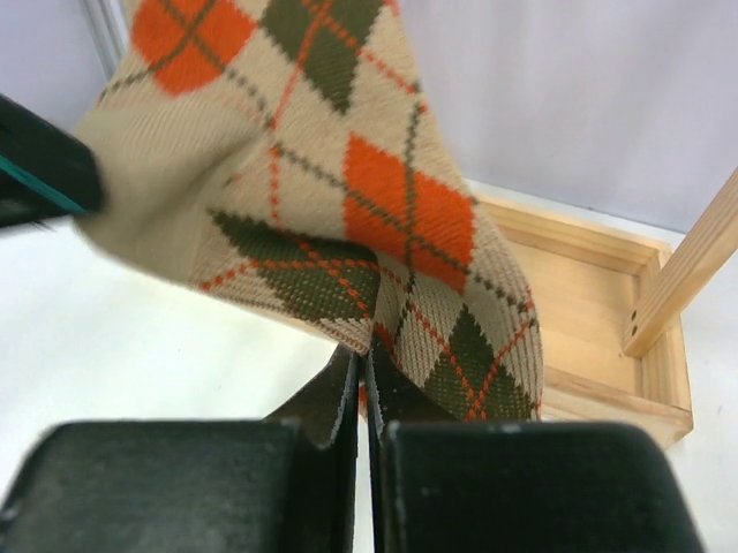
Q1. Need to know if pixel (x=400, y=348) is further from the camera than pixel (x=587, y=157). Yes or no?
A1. No.

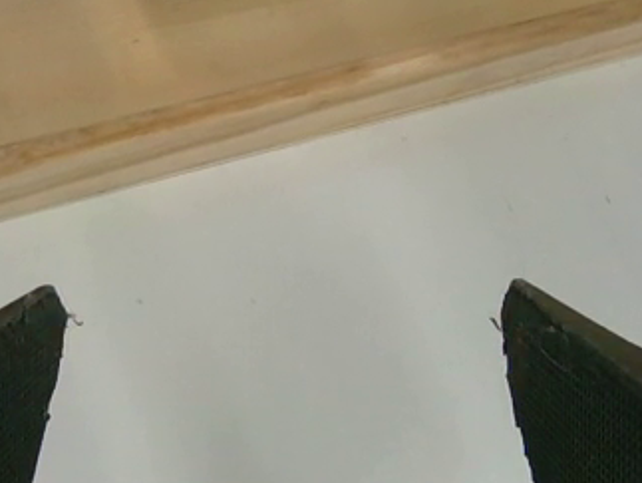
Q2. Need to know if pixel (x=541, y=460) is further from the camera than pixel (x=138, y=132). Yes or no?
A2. No.

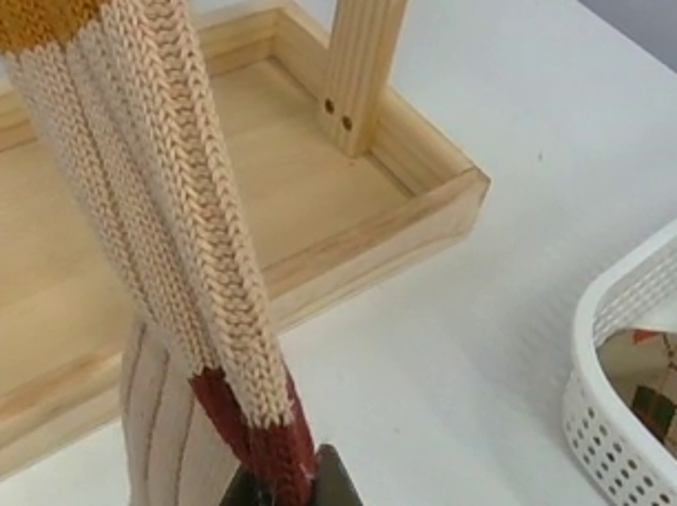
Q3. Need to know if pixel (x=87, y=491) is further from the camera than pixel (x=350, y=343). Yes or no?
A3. No.

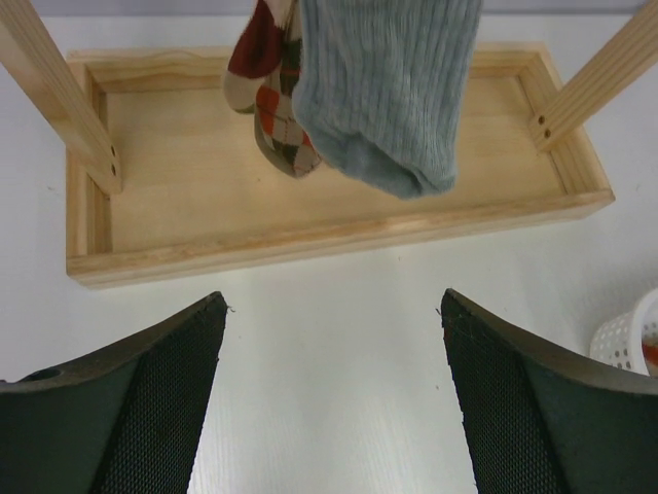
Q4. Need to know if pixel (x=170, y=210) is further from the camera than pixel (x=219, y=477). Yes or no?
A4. Yes.

